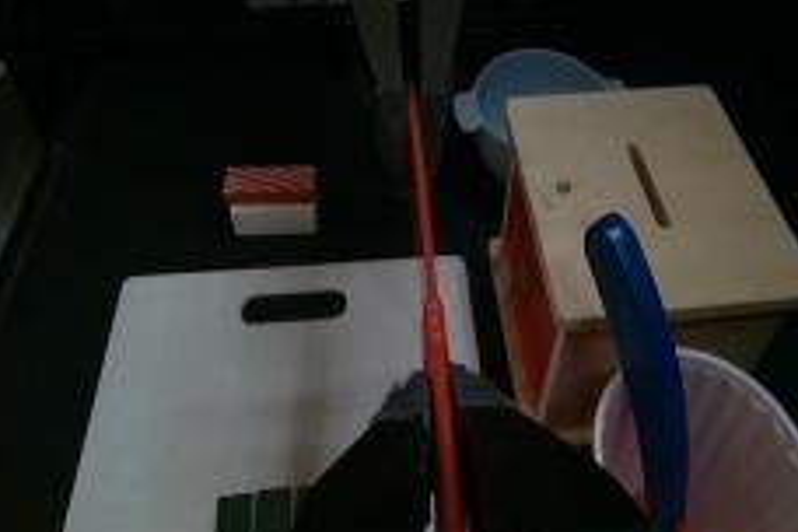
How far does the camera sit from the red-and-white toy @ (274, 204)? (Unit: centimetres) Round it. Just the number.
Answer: 45
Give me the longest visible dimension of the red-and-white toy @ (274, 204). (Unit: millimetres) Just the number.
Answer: 74
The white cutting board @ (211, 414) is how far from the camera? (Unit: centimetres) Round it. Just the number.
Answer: 38
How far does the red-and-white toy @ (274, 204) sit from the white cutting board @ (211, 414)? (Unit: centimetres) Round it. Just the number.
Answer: 14
